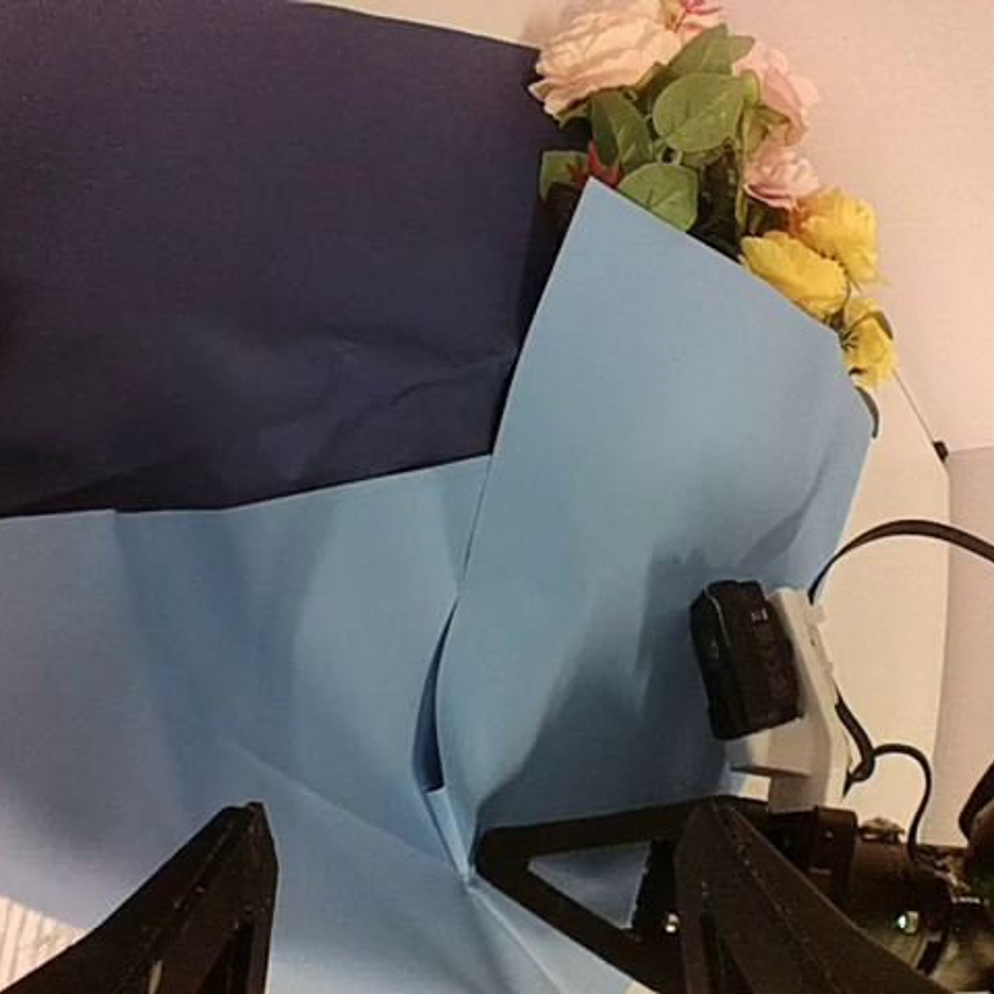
Drag the navy paper seen at (179, 253) horizontally toward the nearest side edge of the frame. Which of its sides is at the front, left or right?

Left

Would the test x > width / 2 evaluate to true for the navy paper seen at (179, 253)?

No

